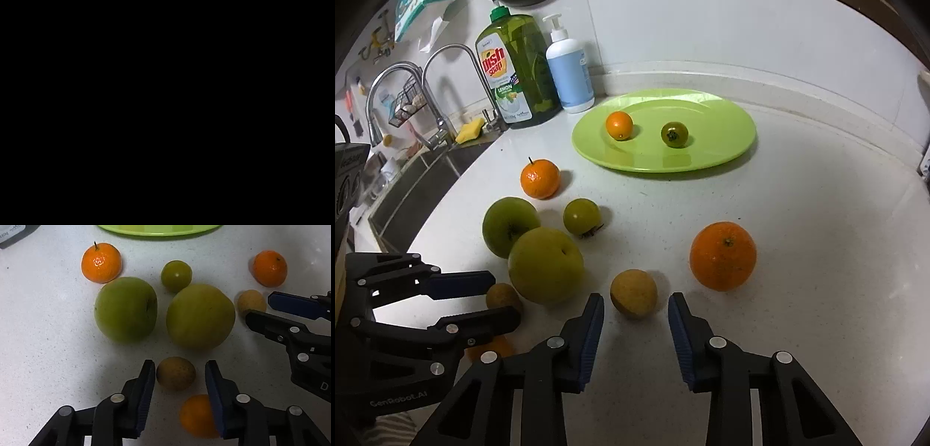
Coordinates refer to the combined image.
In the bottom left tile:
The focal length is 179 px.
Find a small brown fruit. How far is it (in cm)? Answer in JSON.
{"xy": [176, 373], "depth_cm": 11.5}
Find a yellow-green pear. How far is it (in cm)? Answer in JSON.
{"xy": [200, 320], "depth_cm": 11.2}
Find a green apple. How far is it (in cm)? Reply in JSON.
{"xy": [126, 310], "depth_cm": 11.0}
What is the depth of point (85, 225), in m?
0.212
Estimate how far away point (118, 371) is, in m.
0.133
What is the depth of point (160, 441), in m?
0.113
